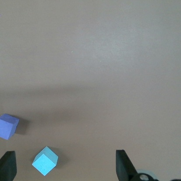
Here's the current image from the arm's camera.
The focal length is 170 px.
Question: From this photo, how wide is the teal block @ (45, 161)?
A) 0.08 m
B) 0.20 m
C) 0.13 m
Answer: A

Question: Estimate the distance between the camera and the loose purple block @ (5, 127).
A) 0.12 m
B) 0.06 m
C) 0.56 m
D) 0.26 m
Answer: C

